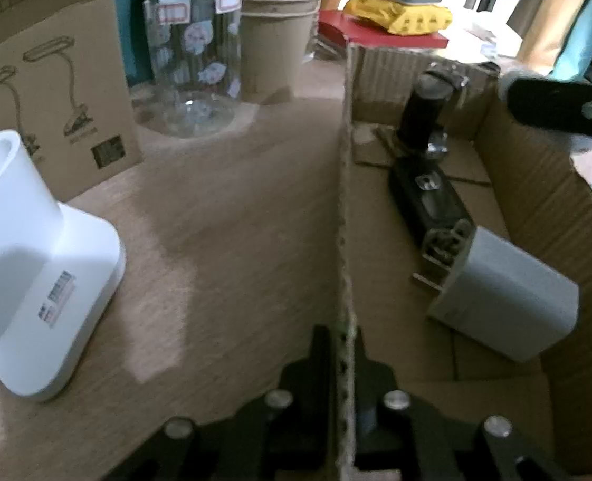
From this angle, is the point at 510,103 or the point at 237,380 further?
the point at 237,380

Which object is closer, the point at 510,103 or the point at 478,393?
the point at 510,103

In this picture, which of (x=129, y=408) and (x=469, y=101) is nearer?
(x=129, y=408)

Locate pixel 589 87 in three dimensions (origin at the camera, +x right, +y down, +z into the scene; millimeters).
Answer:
(88, -50, 60)

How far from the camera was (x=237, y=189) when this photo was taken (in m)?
0.189

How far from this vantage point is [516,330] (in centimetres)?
10.8

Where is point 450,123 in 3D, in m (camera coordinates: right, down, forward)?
(0.120, -0.095, 0.224)

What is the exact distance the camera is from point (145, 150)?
212 millimetres

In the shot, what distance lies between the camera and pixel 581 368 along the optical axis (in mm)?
96

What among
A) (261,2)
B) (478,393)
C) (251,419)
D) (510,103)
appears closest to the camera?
(251,419)

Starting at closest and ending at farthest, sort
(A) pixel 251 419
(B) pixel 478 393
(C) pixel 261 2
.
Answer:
1. (A) pixel 251 419
2. (B) pixel 478 393
3. (C) pixel 261 2

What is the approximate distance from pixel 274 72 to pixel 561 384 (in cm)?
27.9

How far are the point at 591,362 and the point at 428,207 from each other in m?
0.118

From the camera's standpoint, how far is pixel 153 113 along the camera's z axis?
0.795 feet

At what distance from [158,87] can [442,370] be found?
0.240 meters

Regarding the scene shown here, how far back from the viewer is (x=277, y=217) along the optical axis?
17.7 centimetres

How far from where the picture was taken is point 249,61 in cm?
21.9

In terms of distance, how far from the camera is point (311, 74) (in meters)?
0.295

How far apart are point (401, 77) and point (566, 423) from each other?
240mm

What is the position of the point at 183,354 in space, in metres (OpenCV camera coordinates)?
(-0.050, 0.048, 0.129)

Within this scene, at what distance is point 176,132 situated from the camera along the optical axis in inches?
8.55

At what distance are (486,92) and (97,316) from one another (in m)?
0.288

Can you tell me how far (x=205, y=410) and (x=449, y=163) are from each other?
0.216 meters
